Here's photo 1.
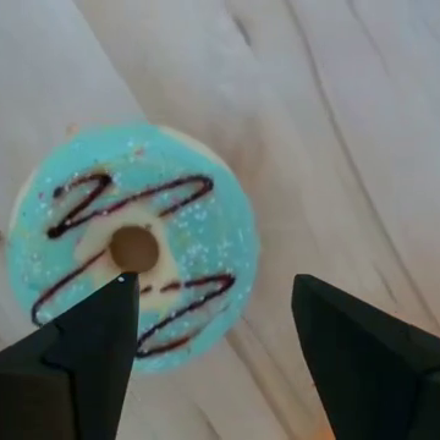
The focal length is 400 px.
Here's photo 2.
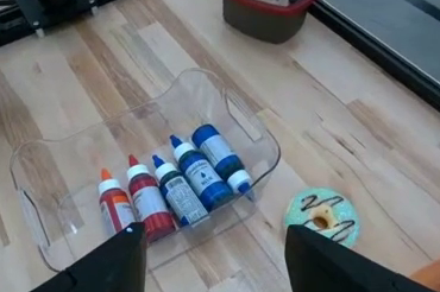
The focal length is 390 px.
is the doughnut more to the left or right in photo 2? right
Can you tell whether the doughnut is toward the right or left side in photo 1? left
